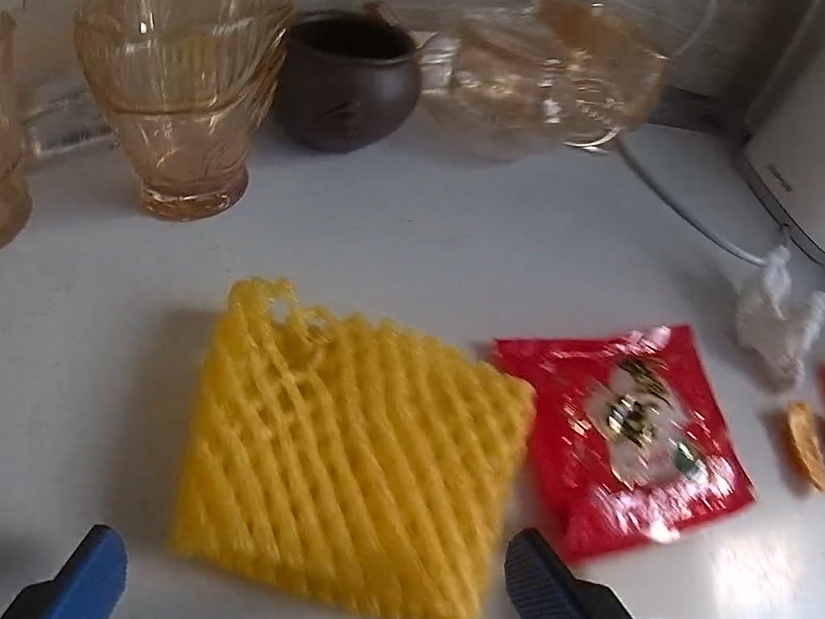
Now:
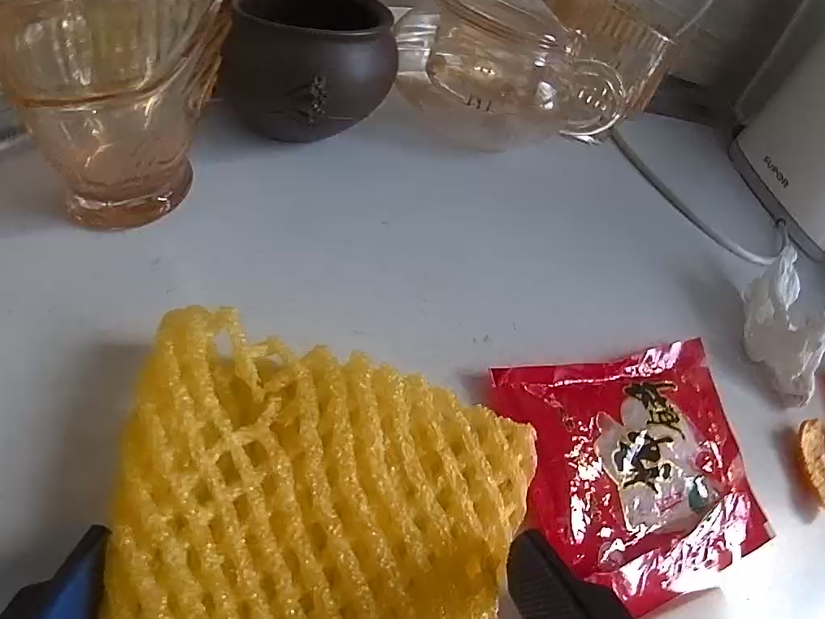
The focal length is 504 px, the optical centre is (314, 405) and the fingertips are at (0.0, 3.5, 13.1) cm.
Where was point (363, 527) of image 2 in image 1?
[390, 450]
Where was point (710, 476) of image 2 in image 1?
[695, 441]
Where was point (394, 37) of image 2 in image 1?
[419, 60]
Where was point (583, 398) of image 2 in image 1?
[576, 367]
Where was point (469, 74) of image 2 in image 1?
[483, 94]
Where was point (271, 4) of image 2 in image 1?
[314, 33]
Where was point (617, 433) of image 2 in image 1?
[607, 397]
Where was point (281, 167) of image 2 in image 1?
[323, 172]
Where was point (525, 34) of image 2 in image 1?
[532, 59]
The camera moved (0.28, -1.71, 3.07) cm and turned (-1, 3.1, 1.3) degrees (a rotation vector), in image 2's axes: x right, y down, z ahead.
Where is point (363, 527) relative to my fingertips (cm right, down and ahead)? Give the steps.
Same point in image 1: (390, 450)
Lens distortion: small
With the camera's turn undone = (390, 450) rotated by (1, -3.1, -1.3) degrees = (363, 439)
Shift in y = 439 - 527 = -88 px
Pixels from centre = 439 - 405 = 34 px
Depth = (focal length * move down - pixels from centre * move ahead) / shift = (504 * (-1.71) - 34 * 3.07) / (-88) = (-861.84 - 104.38) / (-88) = -966.22 / (-88) = 11.0 cm
Right of the camera = (x - centre x) * depth / focal length = (363 - 314) * 11.0 / 504 = 1.1 cm
Down from the camera = (y - centre y) * depth / focal length = (527 - 405) * 11.0 / 504 = 2.7 cm
From the fingertips = (right, down, depth) - fingertips = (1.1, 2.7, 11.0) - (0.0, 3.5, 13.1) = (1.1, -0.8, -2.1) cm
Between the fingers? maybe
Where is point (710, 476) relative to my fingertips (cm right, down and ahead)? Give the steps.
Same point in image 1: (695, 441)
Lens distortion: too large to triangulate
Depth ~ 14.0 cm
Right of the camera ~ 14.5 cm
Down from the camera ~ 2.6 cm
From the fingertips = (right, down, depth) - fingertips = (14.5, 2.6, 14.0) - (0.0, 3.5, 13.1) = (14.5, -0.9, 0.9) cm
Between the fingers? no
